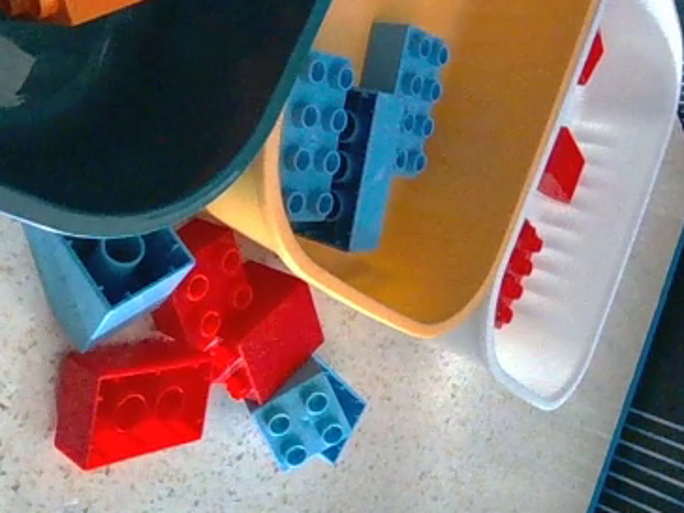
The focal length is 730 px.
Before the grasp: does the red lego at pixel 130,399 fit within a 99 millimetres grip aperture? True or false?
True
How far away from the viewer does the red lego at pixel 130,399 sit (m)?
I'd estimate 0.236 metres.
